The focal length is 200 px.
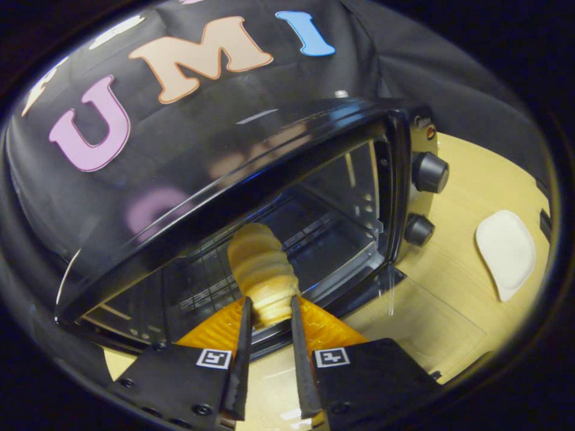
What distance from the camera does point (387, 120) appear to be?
0.299 feet

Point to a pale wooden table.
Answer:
[461,281]

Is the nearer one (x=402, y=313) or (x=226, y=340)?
(x=226, y=340)

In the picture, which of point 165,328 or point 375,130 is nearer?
point 375,130

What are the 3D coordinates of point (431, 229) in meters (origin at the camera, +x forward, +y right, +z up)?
(0.158, 0.146, -0.014)

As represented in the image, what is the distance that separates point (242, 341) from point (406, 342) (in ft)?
0.571

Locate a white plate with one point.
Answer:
(505, 251)

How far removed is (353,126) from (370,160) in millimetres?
59

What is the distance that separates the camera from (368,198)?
0.168 meters

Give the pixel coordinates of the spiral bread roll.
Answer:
(262, 272)

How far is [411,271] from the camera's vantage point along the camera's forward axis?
20.2 cm

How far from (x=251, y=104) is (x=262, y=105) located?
0.032 metres

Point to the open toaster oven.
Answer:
(306,198)

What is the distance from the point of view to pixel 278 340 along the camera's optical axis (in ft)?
0.496

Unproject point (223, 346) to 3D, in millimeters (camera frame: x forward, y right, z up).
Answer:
(69, -30, -72)

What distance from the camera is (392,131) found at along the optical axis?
9.7 cm

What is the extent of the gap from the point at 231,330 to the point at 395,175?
0.153 meters

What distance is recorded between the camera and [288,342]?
0.152 m

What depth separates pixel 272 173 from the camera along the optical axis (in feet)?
0.244

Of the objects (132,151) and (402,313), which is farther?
(132,151)

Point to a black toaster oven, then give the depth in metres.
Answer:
[306, 155], 0.078 metres

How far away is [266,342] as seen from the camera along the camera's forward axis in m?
0.150
